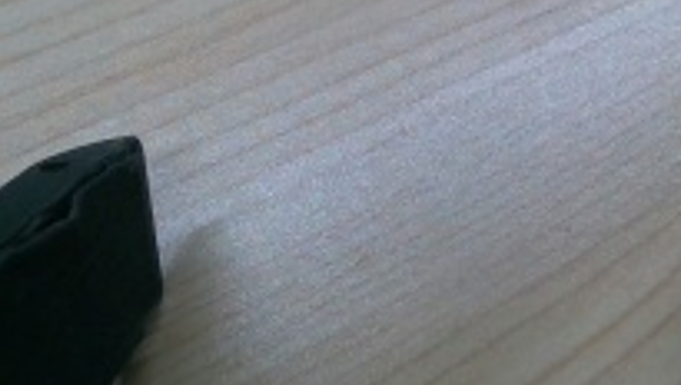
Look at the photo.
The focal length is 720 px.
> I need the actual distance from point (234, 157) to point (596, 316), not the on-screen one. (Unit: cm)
5.6 centimetres
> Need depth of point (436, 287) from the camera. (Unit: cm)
9.8 centimetres
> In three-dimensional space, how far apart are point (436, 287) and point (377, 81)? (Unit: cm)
3.3 centimetres
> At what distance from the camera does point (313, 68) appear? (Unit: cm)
11.2 centimetres
